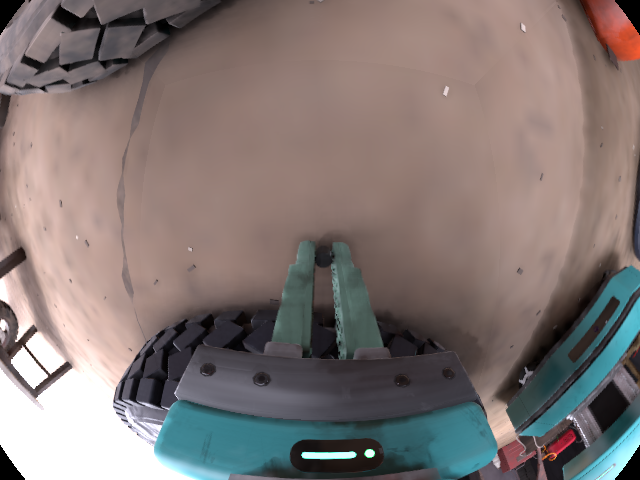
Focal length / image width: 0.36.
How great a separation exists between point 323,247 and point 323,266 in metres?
0.014

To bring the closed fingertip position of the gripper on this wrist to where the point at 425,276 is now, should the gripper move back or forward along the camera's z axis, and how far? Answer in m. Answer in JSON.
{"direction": "forward", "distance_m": 0.026}

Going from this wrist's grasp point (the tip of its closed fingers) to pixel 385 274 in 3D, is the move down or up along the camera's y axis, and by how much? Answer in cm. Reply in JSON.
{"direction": "down", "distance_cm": 2.1}

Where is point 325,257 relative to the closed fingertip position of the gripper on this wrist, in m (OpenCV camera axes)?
(0.001, 0.003, -0.011)

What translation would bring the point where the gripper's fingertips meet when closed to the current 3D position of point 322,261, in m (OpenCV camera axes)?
(-0.001, 0.006, -0.010)

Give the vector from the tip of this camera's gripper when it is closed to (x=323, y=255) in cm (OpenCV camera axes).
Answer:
(0.0, 0.2, -1.1)

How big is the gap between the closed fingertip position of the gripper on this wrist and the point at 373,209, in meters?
0.050

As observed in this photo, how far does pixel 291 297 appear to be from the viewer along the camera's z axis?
100 mm

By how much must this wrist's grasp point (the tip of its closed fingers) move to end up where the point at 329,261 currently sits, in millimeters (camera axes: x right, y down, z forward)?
(4, 6, -10)

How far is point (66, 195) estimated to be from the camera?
158mm

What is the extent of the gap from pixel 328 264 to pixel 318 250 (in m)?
0.012

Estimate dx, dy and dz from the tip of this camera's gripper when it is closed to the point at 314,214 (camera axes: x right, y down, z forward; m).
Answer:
(-0.007, -0.028, 0.005)

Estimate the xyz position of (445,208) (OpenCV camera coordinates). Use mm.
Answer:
(104, -26, 169)

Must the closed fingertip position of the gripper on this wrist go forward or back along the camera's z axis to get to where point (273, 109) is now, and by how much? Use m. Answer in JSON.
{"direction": "back", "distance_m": 0.026}

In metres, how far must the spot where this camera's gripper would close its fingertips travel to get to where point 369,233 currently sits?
0.040

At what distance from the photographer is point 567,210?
16.4 cm

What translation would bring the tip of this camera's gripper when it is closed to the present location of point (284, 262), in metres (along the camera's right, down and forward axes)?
(-0.032, 0.010, 0.020)

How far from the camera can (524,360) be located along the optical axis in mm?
279

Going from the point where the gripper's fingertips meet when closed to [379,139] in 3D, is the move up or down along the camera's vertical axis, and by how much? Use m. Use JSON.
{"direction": "up", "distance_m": 0.081}
